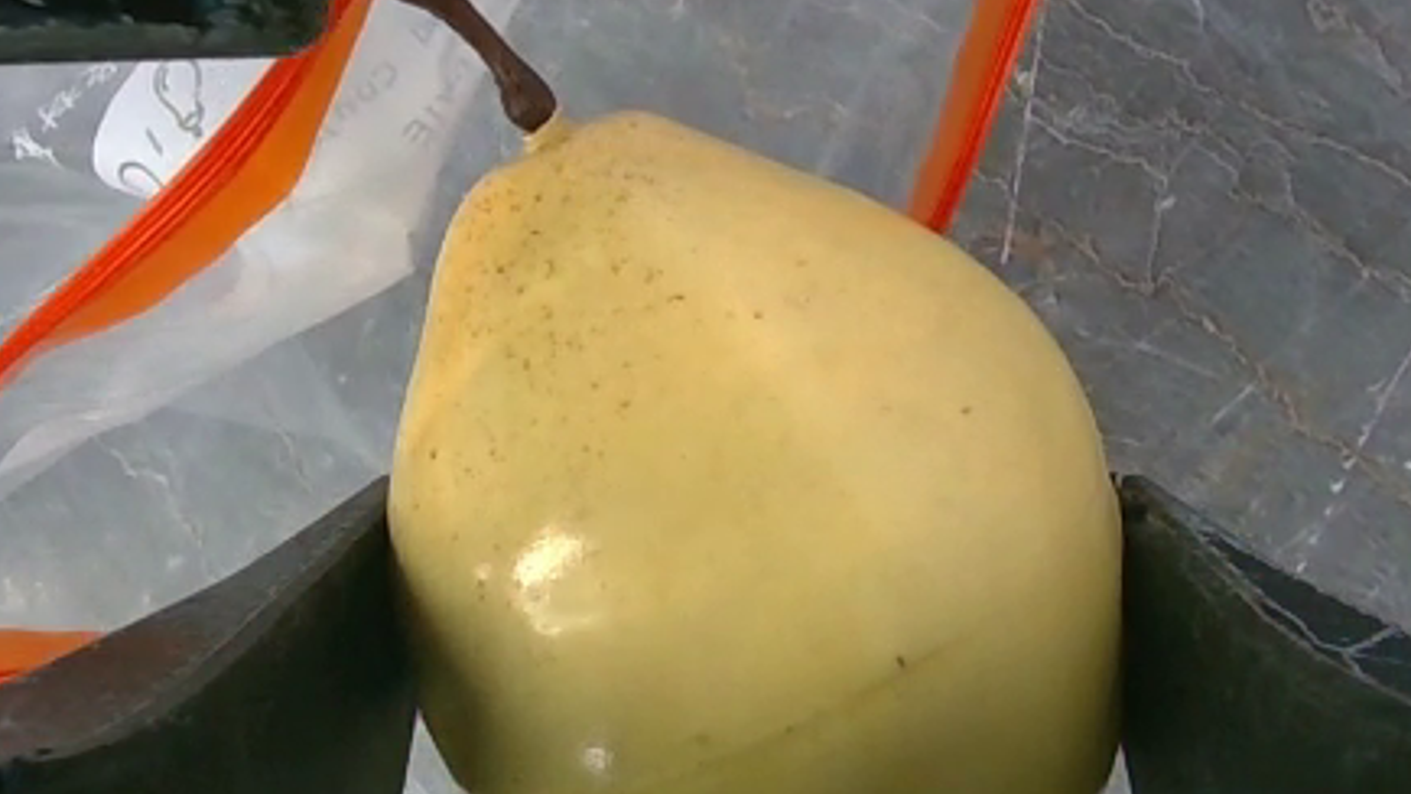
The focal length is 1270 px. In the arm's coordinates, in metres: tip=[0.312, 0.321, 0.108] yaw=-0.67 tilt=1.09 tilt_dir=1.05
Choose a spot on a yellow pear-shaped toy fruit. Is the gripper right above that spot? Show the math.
Yellow pear-shaped toy fruit: at (759, 532)
Where the gripper would land: (767, 492)
Gap right in the image ≈ 0.014 m
Gap up in the image ≈ -0.006 m
Image right, in the arm's axes = (cos(yaw), sin(yaw)) = (cos(-0.67), sin(-0.67)) = (0.784, -0.621)
Image up, in the arm's axes = (-sin(yaw), cos(yaw)) = (0.621, 0.784)
Move = gap right × image right + gap up × image up = 0.014 × (0.784, -0.621) + (-0.006) × (0.621, 0.784) = (0.007, -0.013) m
New position = tip + move = (0.312, 0.321) + (0.007, -0.013) = (0.319, 0.308) m
Length of the move = √(0.007² + (-0.013)²) = 0.015 m
Lined up (within 0.02 m)? 0.015 < 0.02, so yes
